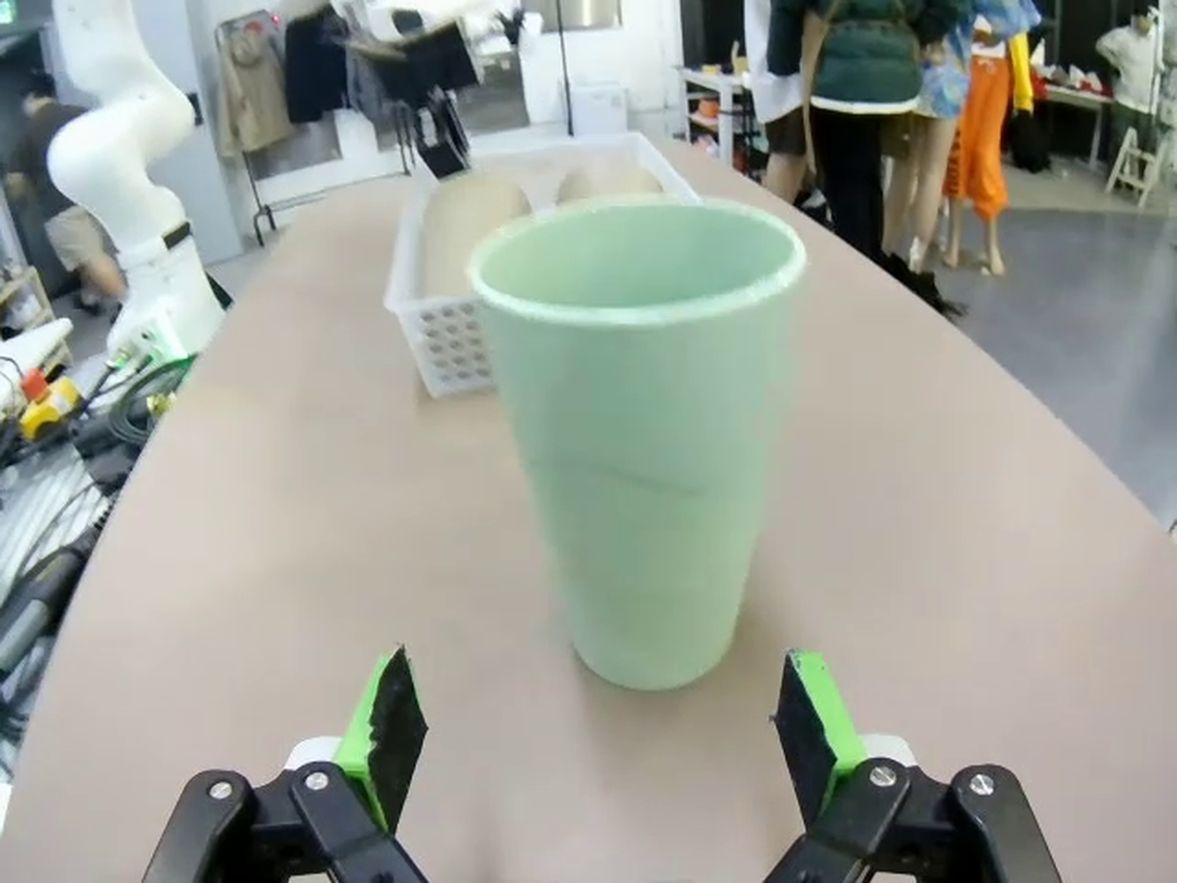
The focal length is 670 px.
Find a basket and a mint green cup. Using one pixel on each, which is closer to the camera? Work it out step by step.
Basket: at (449, 295), depth ≈ 37.5 cm
Mint green cup: at (635, 433), depth ≈ 15.1 cm
Depths: 15.1 < 37.5
Answer: mint green cup
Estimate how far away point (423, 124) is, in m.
0.486
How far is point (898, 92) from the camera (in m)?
1.489
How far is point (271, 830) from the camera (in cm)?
8.2
